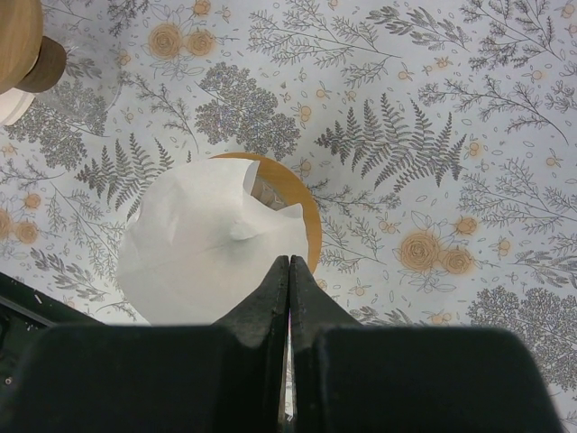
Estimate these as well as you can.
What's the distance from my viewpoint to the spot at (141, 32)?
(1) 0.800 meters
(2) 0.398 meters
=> (2)
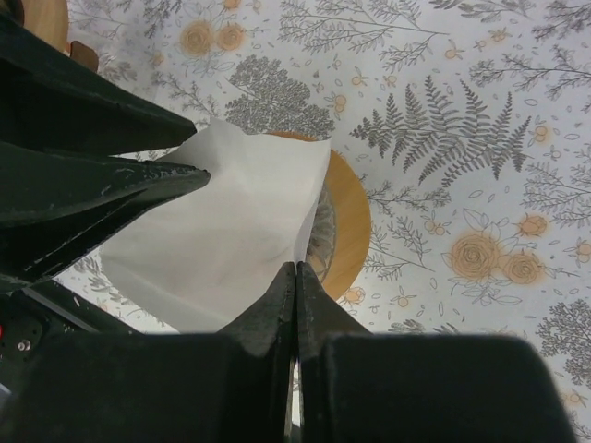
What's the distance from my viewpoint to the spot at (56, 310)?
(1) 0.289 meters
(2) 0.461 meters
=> (2)
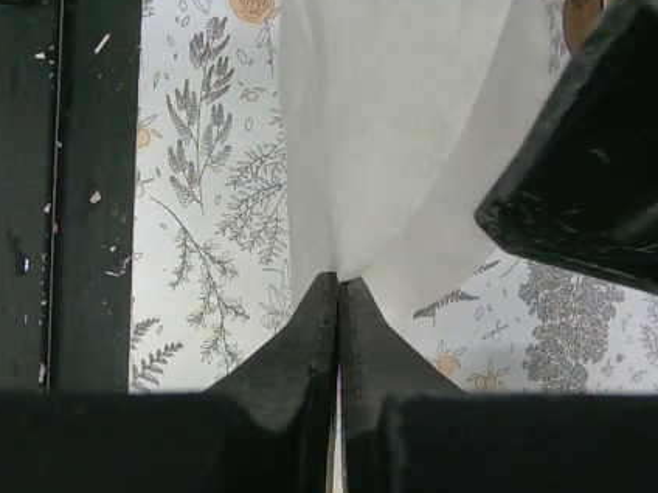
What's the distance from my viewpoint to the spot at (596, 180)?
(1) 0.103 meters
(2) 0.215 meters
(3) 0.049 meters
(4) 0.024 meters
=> (1)
